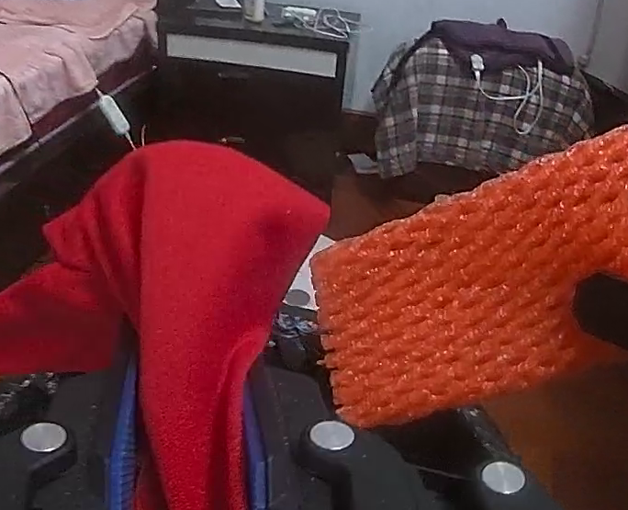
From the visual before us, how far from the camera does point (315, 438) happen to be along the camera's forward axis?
81 millimetres

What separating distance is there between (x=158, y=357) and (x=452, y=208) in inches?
4.54

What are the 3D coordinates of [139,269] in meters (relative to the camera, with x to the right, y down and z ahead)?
(-0.032, 0.003, 0.101)

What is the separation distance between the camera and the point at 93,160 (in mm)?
1304

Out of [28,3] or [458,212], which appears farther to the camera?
[28,3]

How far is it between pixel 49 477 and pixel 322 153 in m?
1.42

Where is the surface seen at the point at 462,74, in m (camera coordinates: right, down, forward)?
(0.397, -0.443, 1.366)

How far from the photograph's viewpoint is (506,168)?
1.49 m

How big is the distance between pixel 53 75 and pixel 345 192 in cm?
85.9

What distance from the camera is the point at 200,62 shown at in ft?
4.48

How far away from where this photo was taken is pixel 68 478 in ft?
0.24

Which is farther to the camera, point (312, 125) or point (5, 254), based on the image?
point (312, 125)

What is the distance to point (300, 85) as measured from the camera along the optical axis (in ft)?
4.44

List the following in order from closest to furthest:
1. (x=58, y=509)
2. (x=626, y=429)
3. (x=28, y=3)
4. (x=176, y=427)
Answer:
(x=58, y=509) < (x=176, y=427) < (x=626, y=429) < (x=28, y=3)

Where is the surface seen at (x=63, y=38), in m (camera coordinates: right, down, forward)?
(-0.592, -0.522, 1.188)

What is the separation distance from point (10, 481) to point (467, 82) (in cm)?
145.7

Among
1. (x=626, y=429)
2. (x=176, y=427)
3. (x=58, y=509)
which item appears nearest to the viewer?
(x=58, y=509)

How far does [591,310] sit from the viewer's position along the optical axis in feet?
0.47

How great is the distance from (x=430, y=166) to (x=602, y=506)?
99.0 cm

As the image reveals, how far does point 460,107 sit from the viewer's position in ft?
4.62

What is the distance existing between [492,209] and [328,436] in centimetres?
10.9

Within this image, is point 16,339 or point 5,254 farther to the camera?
point 5,254

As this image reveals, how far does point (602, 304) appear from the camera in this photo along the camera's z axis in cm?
14.1
